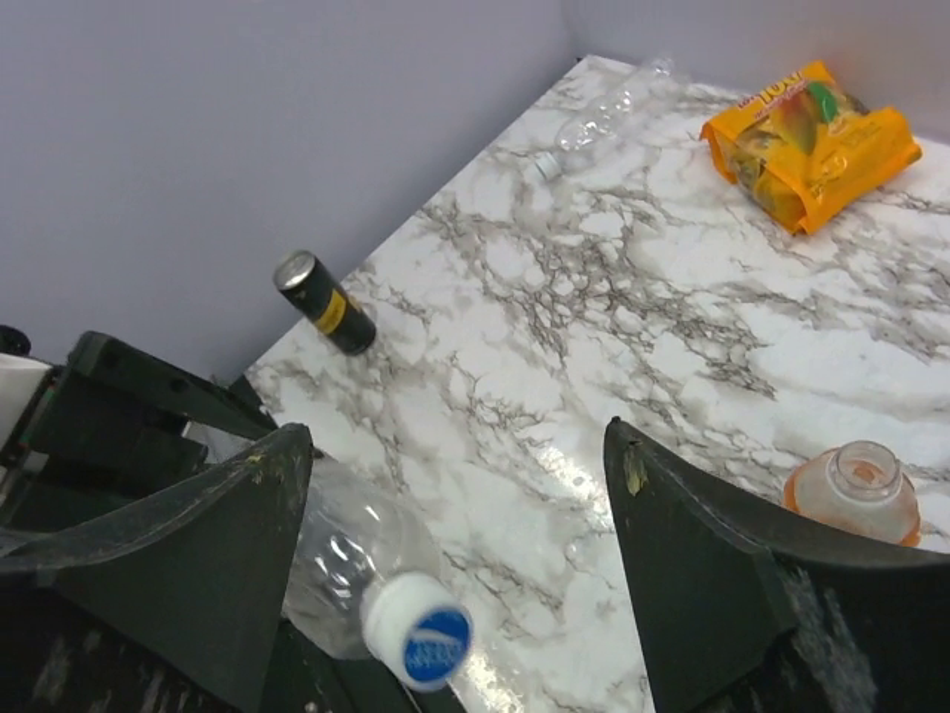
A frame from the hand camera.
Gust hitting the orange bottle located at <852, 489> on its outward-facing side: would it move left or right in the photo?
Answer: Left
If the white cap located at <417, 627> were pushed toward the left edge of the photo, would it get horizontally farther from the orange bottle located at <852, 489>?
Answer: Yes
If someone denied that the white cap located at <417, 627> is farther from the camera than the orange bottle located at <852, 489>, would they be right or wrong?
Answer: Right
